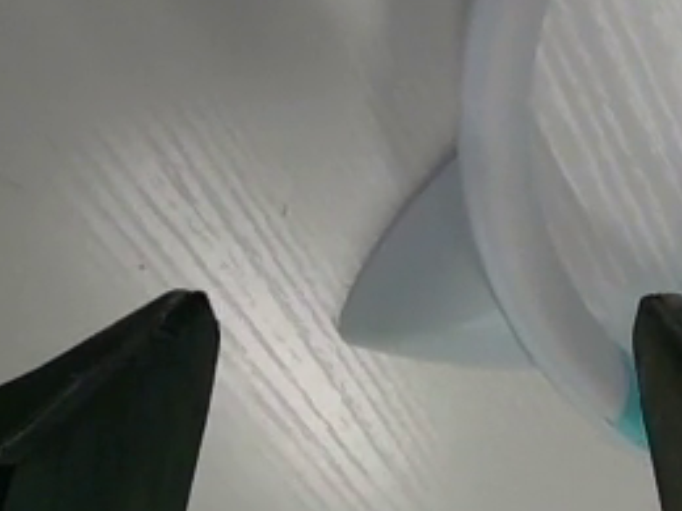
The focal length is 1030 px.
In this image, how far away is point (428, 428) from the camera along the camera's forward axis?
0.798ft

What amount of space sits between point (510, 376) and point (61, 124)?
0.11 meters

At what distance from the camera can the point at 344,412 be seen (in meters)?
0.24

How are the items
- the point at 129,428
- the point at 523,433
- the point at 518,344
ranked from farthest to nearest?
the point at 523,433 → the point at 518,344 → the point at 129,428

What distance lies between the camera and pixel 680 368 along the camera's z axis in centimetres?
11.8

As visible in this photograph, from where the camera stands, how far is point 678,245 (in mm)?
221

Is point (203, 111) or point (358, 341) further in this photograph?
point (358, 341)

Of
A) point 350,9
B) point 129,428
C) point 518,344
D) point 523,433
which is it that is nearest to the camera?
point 129,428

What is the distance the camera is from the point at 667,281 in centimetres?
22.5

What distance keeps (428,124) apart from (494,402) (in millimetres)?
70

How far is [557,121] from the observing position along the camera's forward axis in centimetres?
20.9

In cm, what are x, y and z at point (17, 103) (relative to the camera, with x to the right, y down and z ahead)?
(-6.3, -3.0, 21.0)

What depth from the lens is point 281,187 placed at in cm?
21.7

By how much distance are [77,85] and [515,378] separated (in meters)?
0.12

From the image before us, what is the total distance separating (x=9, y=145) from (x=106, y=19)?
0.111 feet

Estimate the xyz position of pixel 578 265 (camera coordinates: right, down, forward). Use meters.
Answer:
(0.053, 0.002, 0.224)

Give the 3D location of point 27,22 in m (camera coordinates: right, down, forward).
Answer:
(-0.060, -0.045, 0.202)

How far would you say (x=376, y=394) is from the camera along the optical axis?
23.9 cm

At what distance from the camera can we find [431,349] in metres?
0.23

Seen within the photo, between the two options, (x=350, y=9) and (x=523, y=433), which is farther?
(x=523, y=433)

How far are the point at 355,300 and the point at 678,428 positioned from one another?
11.4 centimetres

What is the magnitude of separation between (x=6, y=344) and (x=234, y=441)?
0.180ft

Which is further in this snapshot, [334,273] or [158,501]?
[334,273]
